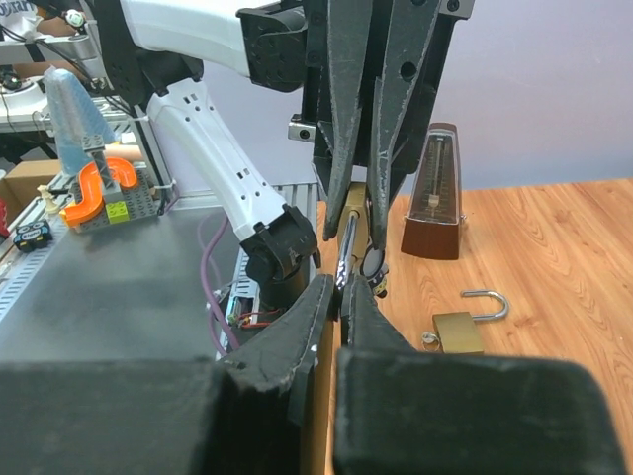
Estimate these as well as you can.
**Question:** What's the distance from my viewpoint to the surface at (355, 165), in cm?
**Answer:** 19.0 centimeters

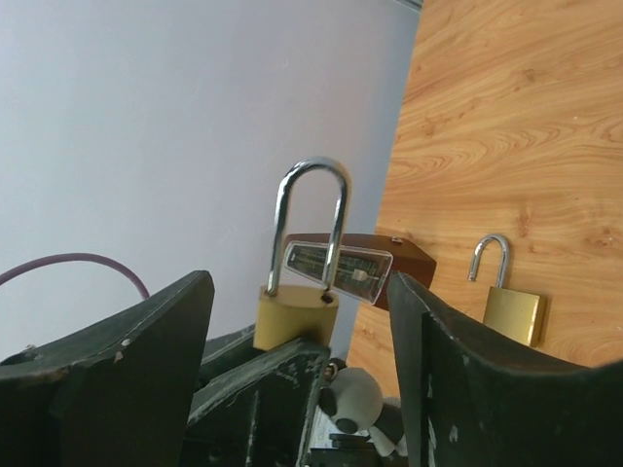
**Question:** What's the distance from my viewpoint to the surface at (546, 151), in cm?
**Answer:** 44.6 centimeters

